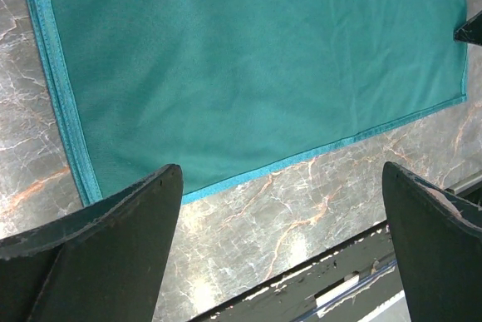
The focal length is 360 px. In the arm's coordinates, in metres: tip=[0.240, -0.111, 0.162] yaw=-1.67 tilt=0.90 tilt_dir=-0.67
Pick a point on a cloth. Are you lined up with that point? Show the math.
Cloth: pixel (246, 43)
Spot straight below the gripper: (168, 120)
Gap right in the picture ≈ 0.068 m
Gap up in the picture ≈ 0.059 m
Picture right, in the arm's axes = (cos(yaw), sin(yaw)) = (cos(-1.67), sin(-1.67)) = (-0.099, -0.995)
Picture up, in the arm's axes = (-sin(yaw), cos(yaw)) = (0.995, -0.099)
Move = gap right × picture right + gap up × picture up = 0.068 × (-0.099, -0.995) + 0.059 × (0.995, -0.099) = (0.052, -0.074) m
Goal = tip + move = (0.240, -0.111) + (0.052, -0.074) = (0.292, -0.185) m
Length of the move = √(0.052² + (-0.074)²) = 0.090 m
Lined up (within 0.02 m)? 0.090 ≥ 0.02, so no
